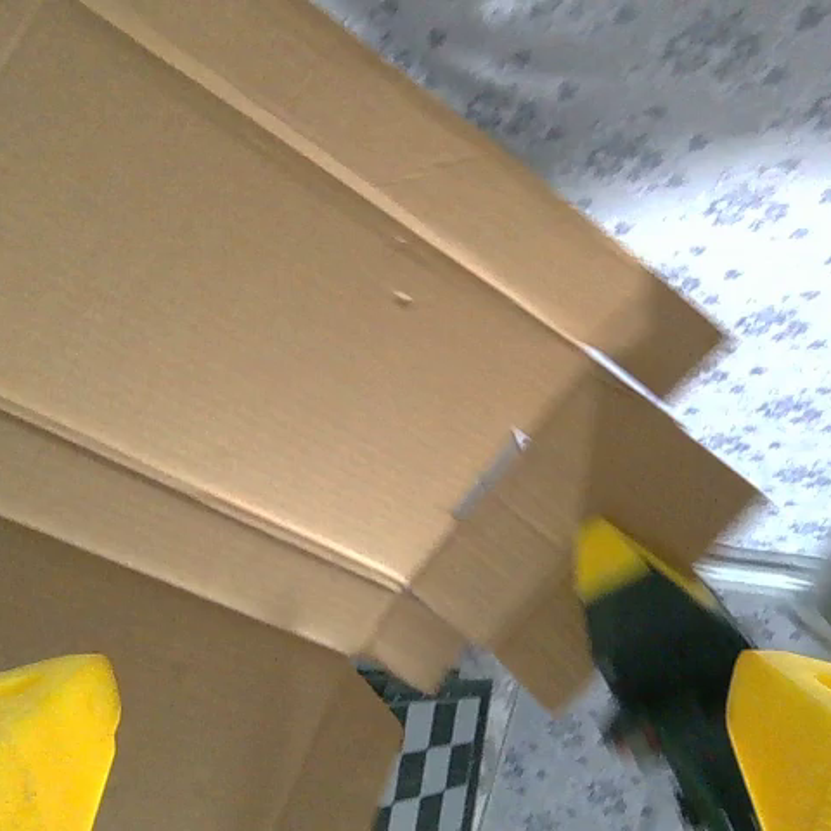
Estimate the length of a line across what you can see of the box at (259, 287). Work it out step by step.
Physical size: about 27.8 cm
Endpoints: (19, 558), (428, 97)
Apparent size = sqrt((428 - 19)^2 + (558 - 97)^2) = 616 px
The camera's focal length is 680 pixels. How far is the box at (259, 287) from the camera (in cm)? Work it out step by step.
Depth = focal length * physical size / apparent size = 680 * 27.8 / 616 = 30.7 cm
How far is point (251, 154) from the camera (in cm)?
26.8
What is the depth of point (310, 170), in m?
0.273
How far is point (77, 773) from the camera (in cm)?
7.1
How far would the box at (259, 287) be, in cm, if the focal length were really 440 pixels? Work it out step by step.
Depth = focal length * physical size / apparent size = 440 * 27.8 / 616 = 19.9 cm
